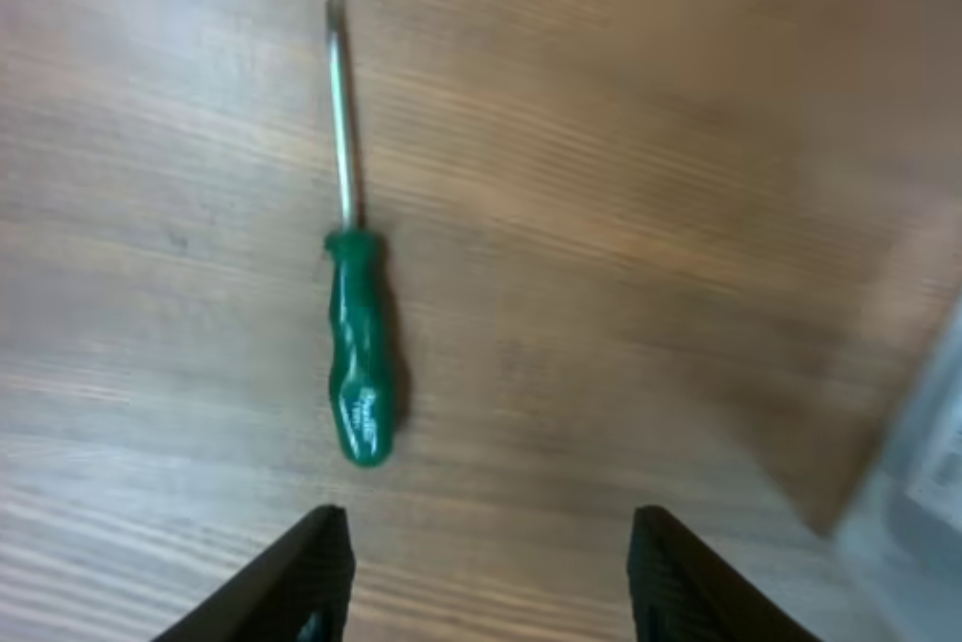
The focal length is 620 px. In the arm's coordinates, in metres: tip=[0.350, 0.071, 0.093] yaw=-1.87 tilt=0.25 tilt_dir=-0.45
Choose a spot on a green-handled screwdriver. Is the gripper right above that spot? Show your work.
Green-handled screwdriver: pixel (362, 372)
Where the gripper would land: (480, 354)
Gap right in the image ≈ -0.034 m
Gap up in the image ≈ 0.000 m
Image right, in the arm's axes = (cos(yaw), sin(yaw)) = (cos(-1.87), sin(-1.87)) = (-0.295, -0.956)
Image up, in the arm's axes = (-sin(yaw), cos(yaw)) = (0.956, -0.295)
Move = gap right × image right + gap up × image up = -0.034 × (-0.295, -0.956) + 0.000 × (0.956, -0.295) = (0.010, 0.033) m
New position = tip + move = (0.350, 0.071) + (0.010, 0.033) = (0.360, 0.104) m
Length of the move = √(0.010² + 0.033²) = 0.034 m
Lined up (within 0.02 m)? 0.034 ≥ 0.02, so no
